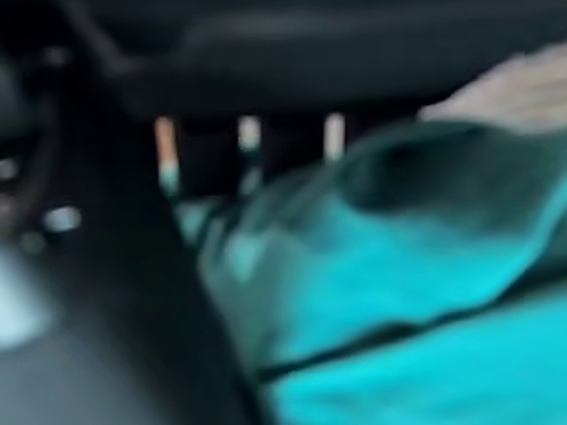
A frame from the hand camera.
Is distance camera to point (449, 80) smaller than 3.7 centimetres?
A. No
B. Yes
A

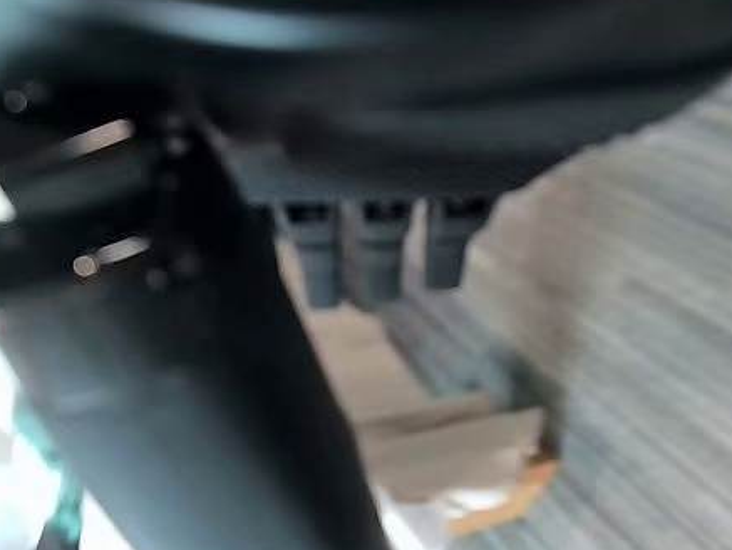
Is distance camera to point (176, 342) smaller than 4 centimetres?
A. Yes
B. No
B

